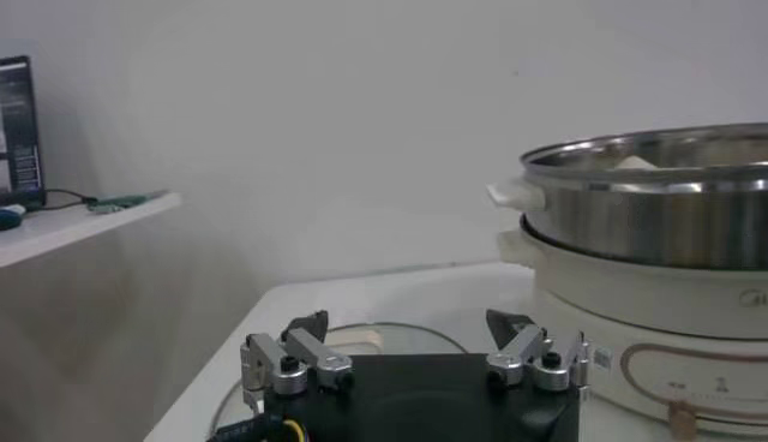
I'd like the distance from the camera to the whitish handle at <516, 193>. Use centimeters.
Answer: About 38.1 cm.
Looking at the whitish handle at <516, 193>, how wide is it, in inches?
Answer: About 1.9 in.
